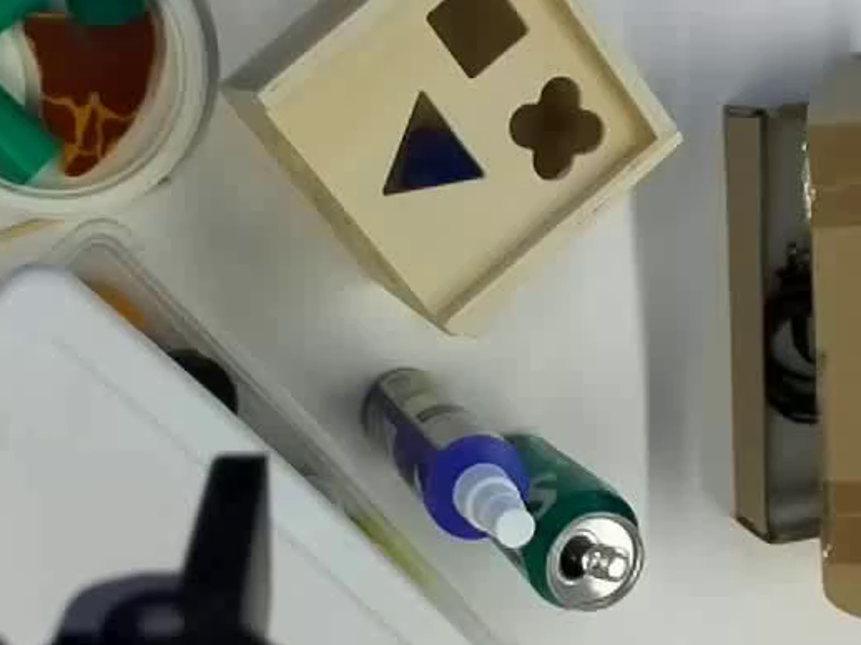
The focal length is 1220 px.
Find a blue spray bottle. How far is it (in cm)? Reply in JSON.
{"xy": [464, 471], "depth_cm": 55.2}
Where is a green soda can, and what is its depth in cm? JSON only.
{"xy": [582, 559], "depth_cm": 63.2}
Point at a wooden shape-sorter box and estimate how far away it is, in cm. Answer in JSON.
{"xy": [457, 118], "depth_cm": 53.4}
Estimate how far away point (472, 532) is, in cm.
56.7
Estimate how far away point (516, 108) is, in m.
0.539
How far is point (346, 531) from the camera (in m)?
0.574
